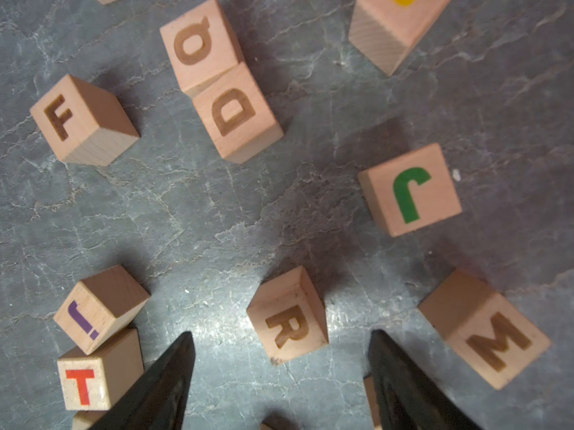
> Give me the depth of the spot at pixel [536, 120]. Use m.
0.121
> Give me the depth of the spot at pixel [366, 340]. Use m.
0.142
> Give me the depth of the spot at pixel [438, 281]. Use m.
0.134
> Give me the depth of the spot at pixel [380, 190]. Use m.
0.104
